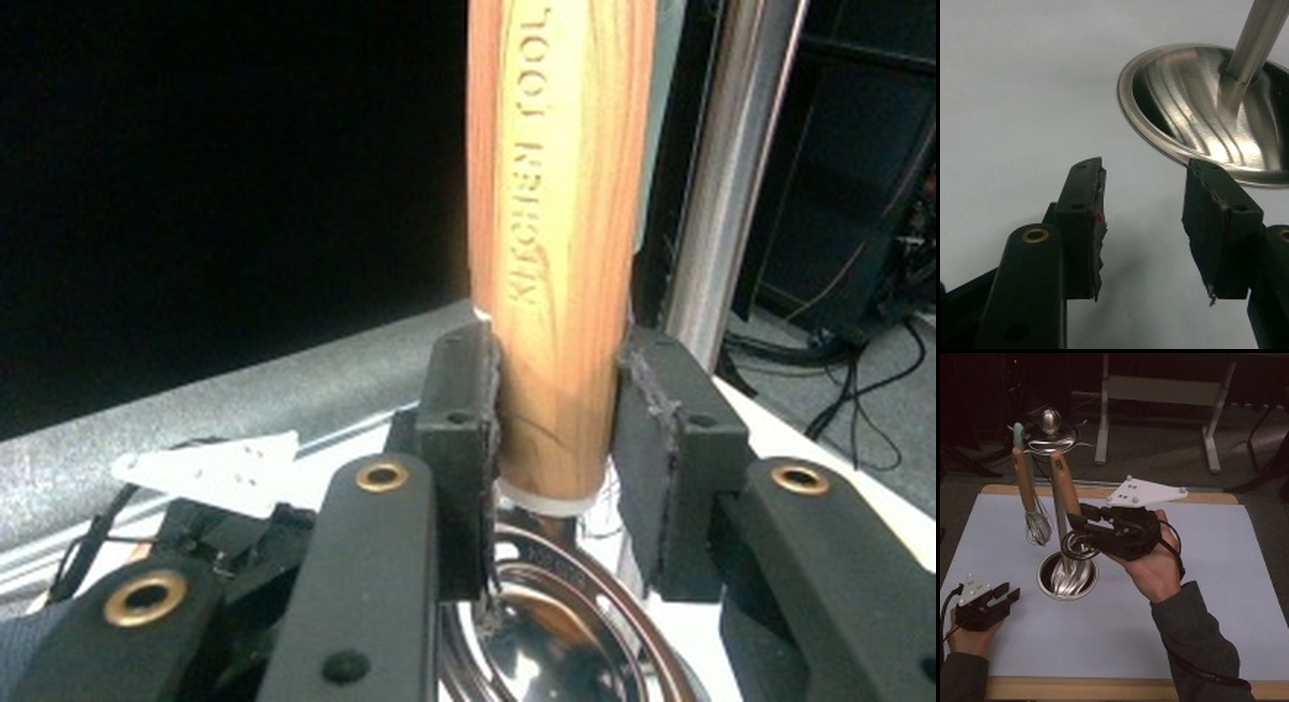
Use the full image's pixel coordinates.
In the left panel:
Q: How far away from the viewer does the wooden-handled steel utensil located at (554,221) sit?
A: 8.8 cm.
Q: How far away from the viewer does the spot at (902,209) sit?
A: 129.7 cm.
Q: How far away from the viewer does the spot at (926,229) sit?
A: 156.2 cm.
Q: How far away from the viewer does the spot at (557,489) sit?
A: 10.6 cm.
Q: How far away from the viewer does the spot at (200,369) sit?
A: 139.3 cm.
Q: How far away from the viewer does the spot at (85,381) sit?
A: 127.9 cm.
